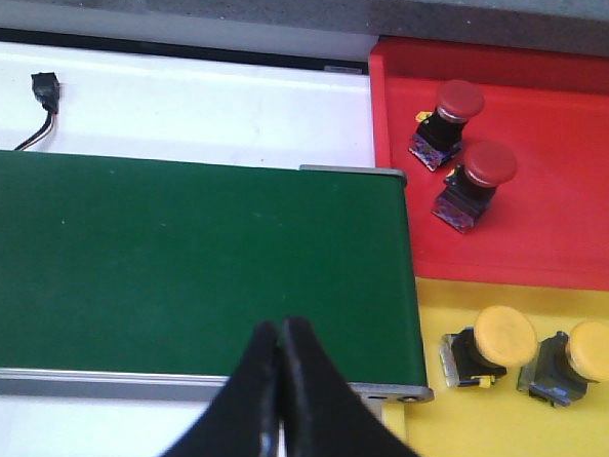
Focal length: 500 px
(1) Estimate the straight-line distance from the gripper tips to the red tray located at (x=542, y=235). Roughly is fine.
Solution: The fingertips are 0.38 meters from the red tray located at (x=542, y=235).
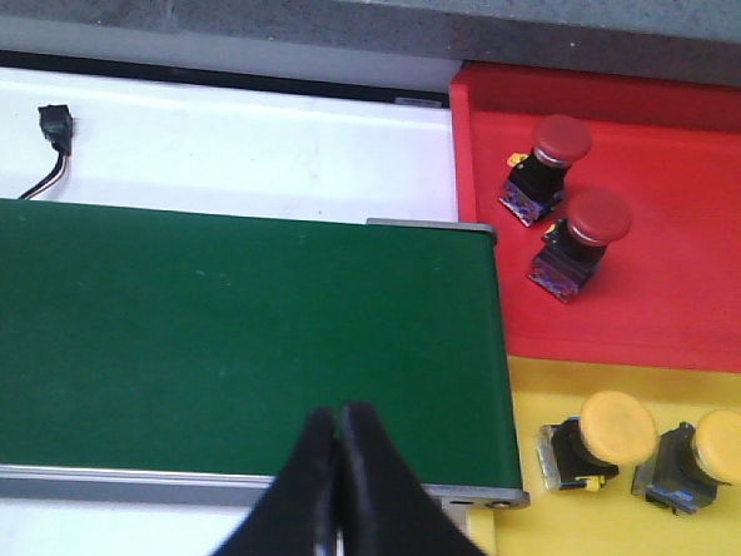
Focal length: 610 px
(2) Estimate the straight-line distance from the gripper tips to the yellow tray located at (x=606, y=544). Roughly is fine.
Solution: The fingertips are 0.29 meters from the yellow tray located at (x=606, y=544).
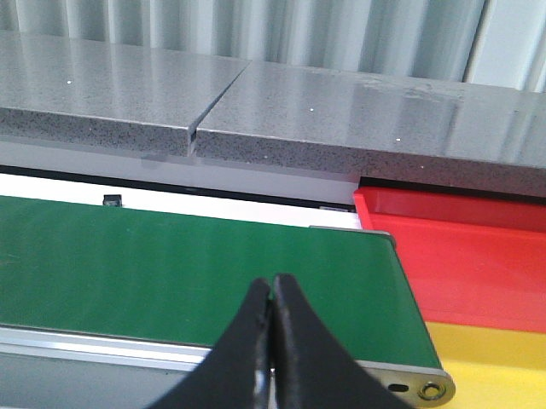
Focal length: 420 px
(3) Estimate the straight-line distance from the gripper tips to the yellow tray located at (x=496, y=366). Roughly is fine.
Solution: The fingertips are 0.30 meters from the yellow tray located at (x=496, y=366).
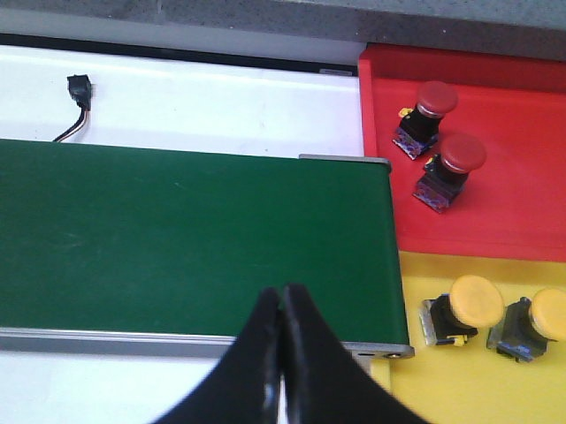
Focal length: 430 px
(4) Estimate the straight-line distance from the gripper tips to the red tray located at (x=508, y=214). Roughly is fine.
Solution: The fingertips are 0.38 meters from the red tray located at (x=508, y=214).
